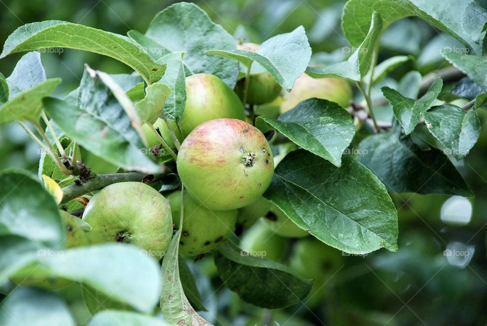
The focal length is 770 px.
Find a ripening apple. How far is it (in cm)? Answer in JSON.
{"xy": [225, 163], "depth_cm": 50.8}
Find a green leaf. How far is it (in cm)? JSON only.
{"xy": [103, 270], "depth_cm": 37.1}
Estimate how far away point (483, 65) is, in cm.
54.9
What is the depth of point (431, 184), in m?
0.617
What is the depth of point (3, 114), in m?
0.453
